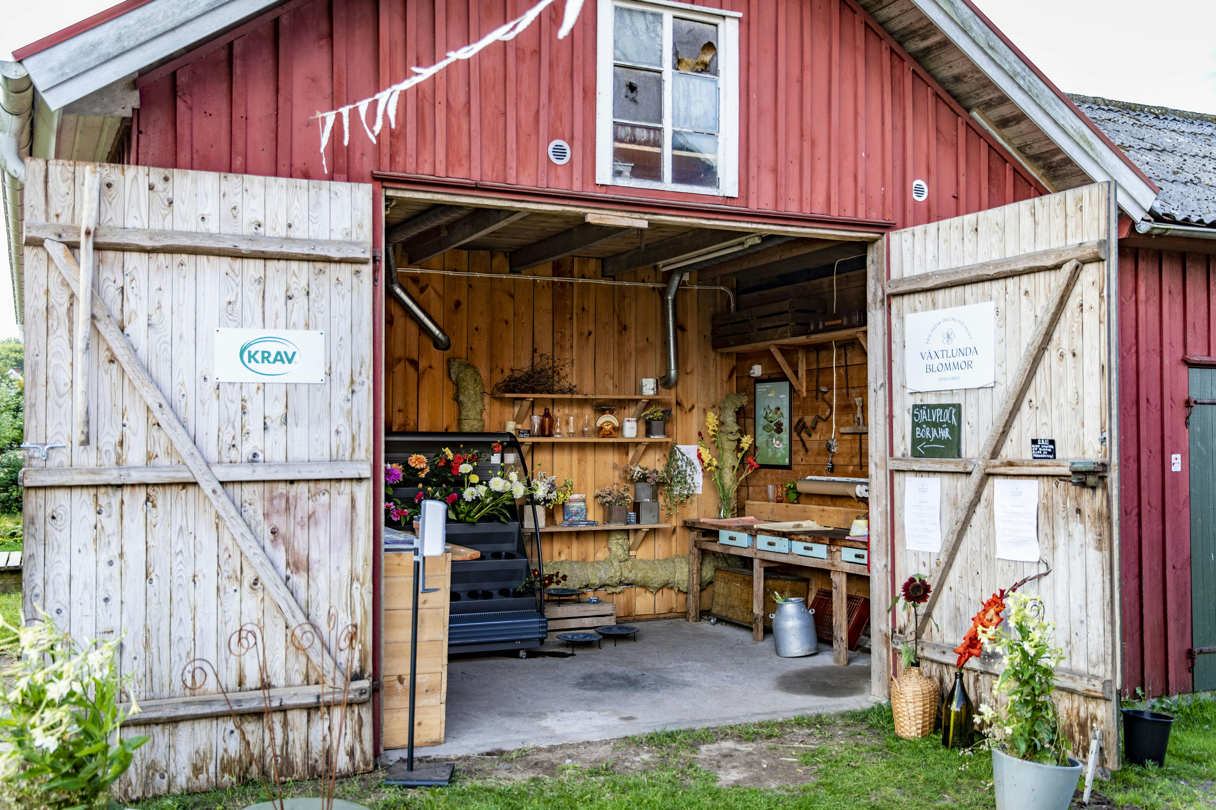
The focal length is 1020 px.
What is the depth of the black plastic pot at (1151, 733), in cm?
528.5
